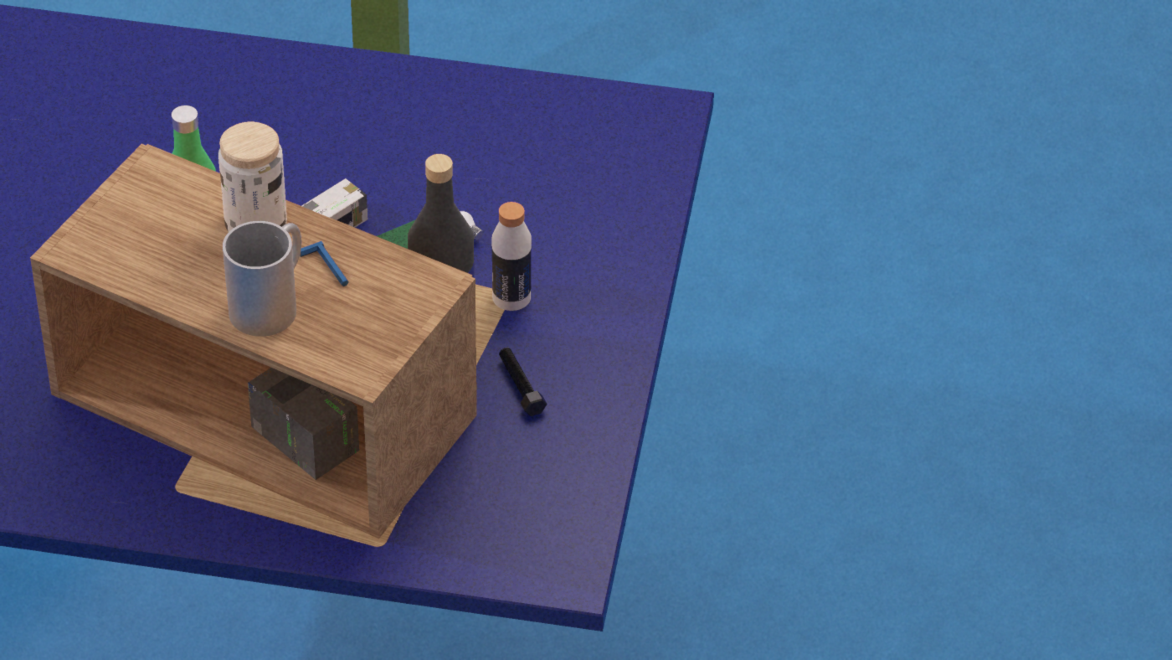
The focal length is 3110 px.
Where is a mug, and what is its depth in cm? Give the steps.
Pixel: (261, 276)
Opposite edges: (262, 221), (262, 336)
Size in pixels = 336 - 221 = 115 px
Real size ~ 12.5 cm
Distance = focal length * real size / size in pixels = 3110 * 12.5 / 115 = 338.0 cm
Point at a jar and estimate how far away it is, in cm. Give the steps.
Pixel: (252, 175)
Opposite edges: (247, 122), (256, 220)
Size in pixels = sqrt((256 - 247)**2 + (220 - 122)**2) = 98 px
Real size ~ 11.0 cm
Distance = focal length * real size / size in pixels = 3110 * 11.0 / 98 = 349.1 cm
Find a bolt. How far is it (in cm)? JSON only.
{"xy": [530, 396], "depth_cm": 361.0}
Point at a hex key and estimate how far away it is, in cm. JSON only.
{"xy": [326, 260], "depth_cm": 346.9}
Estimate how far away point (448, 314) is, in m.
3.429
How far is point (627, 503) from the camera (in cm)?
353.5
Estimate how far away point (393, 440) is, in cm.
342.1
